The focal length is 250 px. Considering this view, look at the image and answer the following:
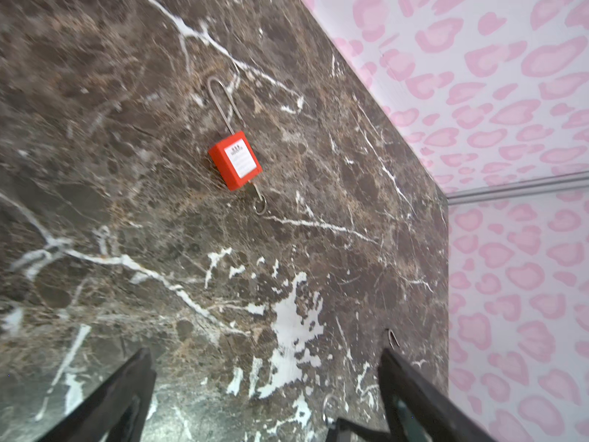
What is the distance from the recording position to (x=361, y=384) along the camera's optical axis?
0.409 m

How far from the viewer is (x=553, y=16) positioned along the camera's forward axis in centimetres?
42.3

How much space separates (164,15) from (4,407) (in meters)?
0.310

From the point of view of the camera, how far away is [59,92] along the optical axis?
6.28 inches

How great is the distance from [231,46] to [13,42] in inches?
7.61

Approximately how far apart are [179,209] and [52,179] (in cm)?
9.1

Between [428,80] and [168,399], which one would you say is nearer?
[168,399]

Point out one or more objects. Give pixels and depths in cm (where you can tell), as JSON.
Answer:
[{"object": "ring", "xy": [260, 205]}, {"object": "red padlock", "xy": [235, 160], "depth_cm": 24.3}]

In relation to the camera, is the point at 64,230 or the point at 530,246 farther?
the point at 530,246

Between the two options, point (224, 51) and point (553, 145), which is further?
point (553, 145)

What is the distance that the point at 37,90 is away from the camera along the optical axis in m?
0.151

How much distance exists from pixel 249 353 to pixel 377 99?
528 mm

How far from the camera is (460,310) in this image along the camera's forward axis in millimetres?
807

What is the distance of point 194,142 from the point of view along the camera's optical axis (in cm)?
23.5

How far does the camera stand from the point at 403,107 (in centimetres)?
59.9

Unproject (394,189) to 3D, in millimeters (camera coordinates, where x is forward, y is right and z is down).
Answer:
(569, 211, -64)

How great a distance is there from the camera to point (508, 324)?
735 millimetres

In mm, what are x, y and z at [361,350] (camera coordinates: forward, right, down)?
(418, 105, 196)
